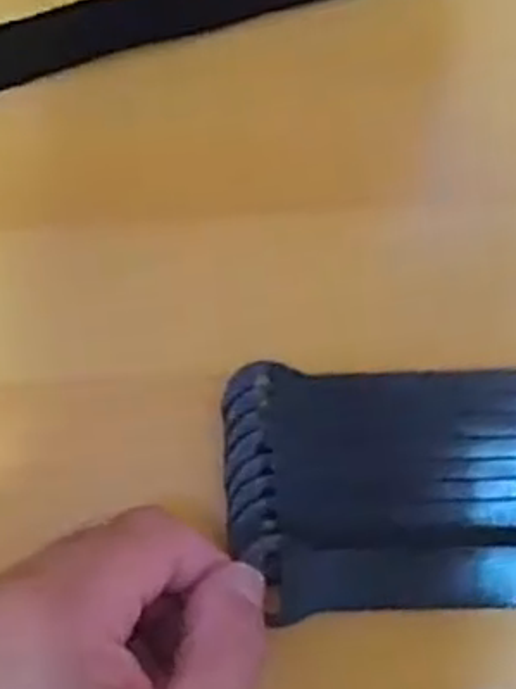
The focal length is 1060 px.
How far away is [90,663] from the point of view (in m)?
0.247

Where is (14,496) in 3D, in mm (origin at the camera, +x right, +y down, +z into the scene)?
(-78, 49, 337)

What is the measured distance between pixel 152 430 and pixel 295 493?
0.059m

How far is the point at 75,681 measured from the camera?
0.244 m

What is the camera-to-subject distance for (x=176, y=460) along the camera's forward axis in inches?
13.81

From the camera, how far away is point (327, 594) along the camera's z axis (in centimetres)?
31.2

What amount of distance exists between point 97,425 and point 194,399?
3.3 centimetres

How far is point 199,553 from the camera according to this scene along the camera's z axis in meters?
0.293

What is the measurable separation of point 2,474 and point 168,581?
0.084m

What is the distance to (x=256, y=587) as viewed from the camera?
0.297 m

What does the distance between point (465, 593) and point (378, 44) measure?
17.0cm

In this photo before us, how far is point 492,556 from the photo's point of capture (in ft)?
1.034

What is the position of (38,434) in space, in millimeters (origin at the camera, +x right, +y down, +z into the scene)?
(-71, 29, 341)

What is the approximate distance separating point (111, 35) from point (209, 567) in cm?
16.6

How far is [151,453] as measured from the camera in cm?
35.0

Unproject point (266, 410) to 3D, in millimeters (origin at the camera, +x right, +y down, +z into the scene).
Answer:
(3, 20, 320)

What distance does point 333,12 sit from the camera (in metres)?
0.338
